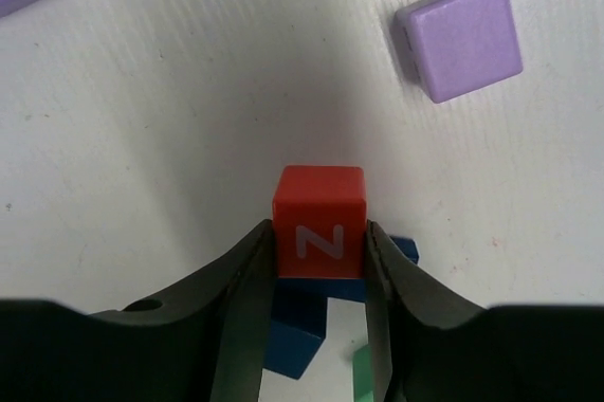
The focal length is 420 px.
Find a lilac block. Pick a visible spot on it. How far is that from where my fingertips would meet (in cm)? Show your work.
Where the fingertips would meet: at (321, 230), depth ≈ 14.9 cm
Lilac block: at (461, 35), depth ≈ 12.4 cm
Forward = object depth - fingertip depth = 12.4 - 14.9 = -2.5 cm
Right of the fingertips ≈ 4.3 cm
Down from the fingertips ≈ -6.1 cm
Straight-line distance = √(forward² + right² + down²) = √((-2.5)² + 4.3² + (-6.1)²) = 7.9 cm
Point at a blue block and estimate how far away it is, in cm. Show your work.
Location: (297, 333)
Edges: (290, 377), (303, 292)
Span in the image = √((303 - 290)² + (377 - 292)²) = 86 px
Actual span ≈ 3.7 cm
Depth = focal length · actual span / span in the image = 420 · 3.7 / 86 = 18.1 cm
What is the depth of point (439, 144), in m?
0.17
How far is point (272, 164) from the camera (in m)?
0.17
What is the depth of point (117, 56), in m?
0.15
